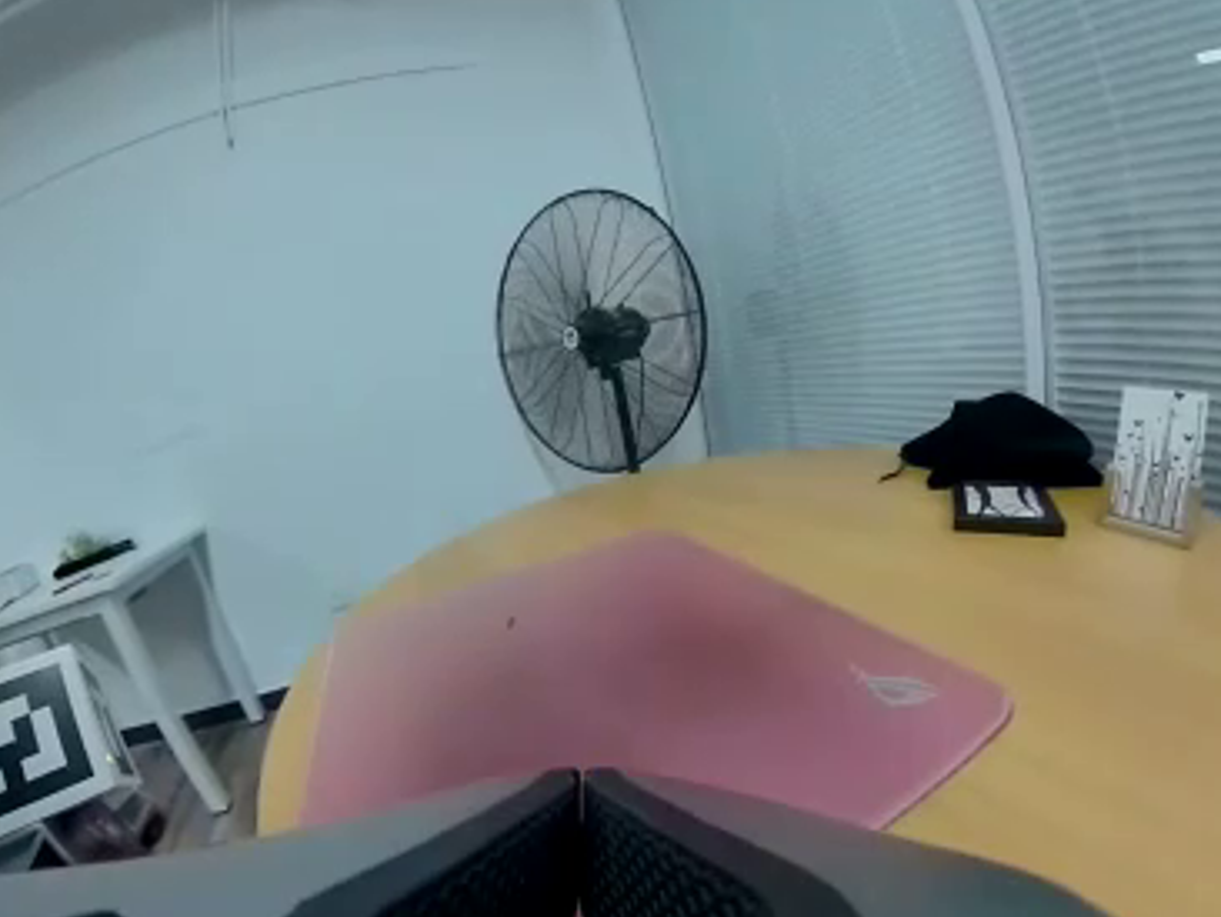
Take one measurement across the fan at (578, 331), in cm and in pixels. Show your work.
Real size: about 55.4 cm
Edge pixels: (498, 331), (705, 331)
Size in the image = 705 - 498 = 207 px
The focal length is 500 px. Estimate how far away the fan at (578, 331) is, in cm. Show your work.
Depth = focal length * real size / size in the image = 500 * 55.4 / 207 = 133.8 cm
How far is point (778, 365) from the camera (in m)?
1.212
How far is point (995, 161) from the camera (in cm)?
55.2
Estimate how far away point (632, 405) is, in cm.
138.5
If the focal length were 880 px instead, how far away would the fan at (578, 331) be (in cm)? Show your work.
Depth = focal length * real size / size in the image = 880 * 55.4 / 207 = 235.5 cm
